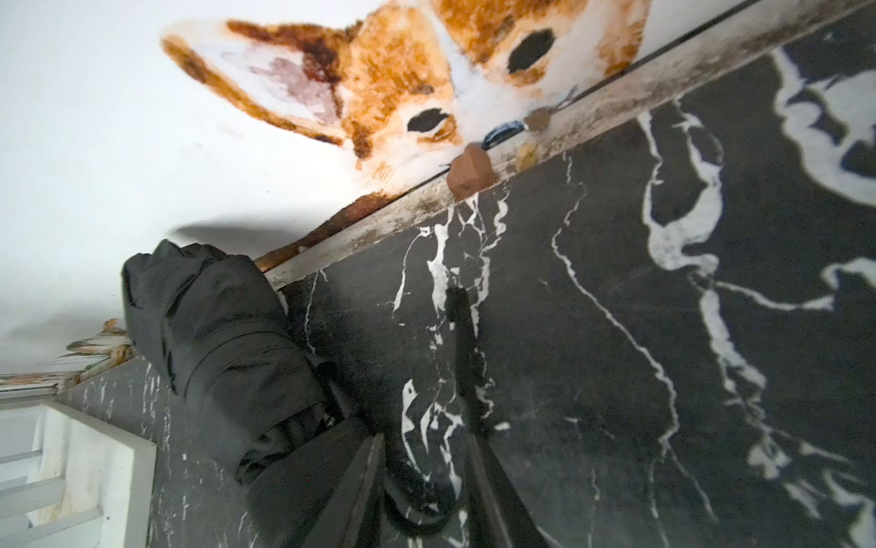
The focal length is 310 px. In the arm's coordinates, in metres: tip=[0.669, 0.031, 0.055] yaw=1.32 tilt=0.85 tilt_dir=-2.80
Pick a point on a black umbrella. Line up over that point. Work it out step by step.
Black umbrella: at (214, 322)
Going straight down, the gripper lands at: (472, 429)
Error right in the picture ~ -0.111 m
Error up in the picture ~ 0.040 m
Picture right, in the arm's axes = (cos(yaw), sin(yaw)) = (cos(1.32), sin(1.32)) = (0.248, 0.969)
Picture up, in the arm's axes = (-sin(yaw), cos(yaw)) = (-0.969, 0.248)
Move = error right * picture right + error up * picture up = -0.111 * (0.248, 0.969) + 0.040 * (-0.969, 0.248) = (-0.066, -0.098) m
Goal = tip + move = (0.669, 0.031) + (-0.066, -0.098) = (0.603, -0.067) m
Length of the move = sqrt((-0.066)**2 + (-0.098)**2) = 0.118 m
Lined up to begin with (within 0.02 m)? 0.118 >= 0.02, so no
